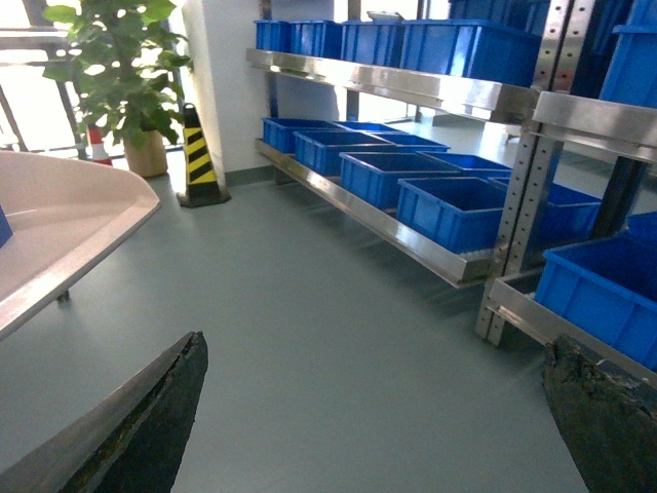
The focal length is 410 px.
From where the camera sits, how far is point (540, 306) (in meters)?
1.17

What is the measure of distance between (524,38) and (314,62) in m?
1.00

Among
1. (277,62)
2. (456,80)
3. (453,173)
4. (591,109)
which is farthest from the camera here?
(277,62)

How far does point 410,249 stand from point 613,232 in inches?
34.19

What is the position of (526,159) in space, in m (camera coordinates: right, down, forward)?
(0.579, -0.292, 1.240)

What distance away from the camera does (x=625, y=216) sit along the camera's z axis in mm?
1661

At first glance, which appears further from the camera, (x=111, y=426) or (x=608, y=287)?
(x=608, y=287)

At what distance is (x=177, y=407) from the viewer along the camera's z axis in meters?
0.08

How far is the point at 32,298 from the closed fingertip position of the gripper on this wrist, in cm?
22.5

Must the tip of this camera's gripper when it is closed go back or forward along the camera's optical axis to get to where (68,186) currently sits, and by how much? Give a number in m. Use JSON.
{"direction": "forward", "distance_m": 0.237}

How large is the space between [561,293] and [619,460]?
1.21 metres

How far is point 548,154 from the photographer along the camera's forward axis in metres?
1.18

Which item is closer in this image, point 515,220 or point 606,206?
point 515,220

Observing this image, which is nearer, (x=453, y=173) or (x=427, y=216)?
(x=427, y=216)

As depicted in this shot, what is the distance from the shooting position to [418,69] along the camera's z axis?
1.39m

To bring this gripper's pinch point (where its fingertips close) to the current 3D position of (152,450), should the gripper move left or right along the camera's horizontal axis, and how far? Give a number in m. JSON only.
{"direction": "left", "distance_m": 0.043}

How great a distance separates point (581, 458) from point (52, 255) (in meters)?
0.32

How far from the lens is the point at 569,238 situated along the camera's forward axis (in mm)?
1733

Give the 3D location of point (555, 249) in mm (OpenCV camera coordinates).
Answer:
(633, -20, 1173)

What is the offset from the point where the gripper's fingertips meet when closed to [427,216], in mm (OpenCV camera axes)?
(339, -173, 1448)

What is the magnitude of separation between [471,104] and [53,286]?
1200 mm

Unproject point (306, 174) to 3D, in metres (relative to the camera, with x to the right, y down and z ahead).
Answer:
(-0.159, -0.454, 2.282)

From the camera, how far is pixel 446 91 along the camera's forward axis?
4.151 feet

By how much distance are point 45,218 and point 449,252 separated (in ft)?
4.22

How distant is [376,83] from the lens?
5.095 ft

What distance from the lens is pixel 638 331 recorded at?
973 mm

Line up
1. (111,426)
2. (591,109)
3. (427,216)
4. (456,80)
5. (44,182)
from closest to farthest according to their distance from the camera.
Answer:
(111,426)
(44,182)
(591,109)
(456,80)
(427,216)
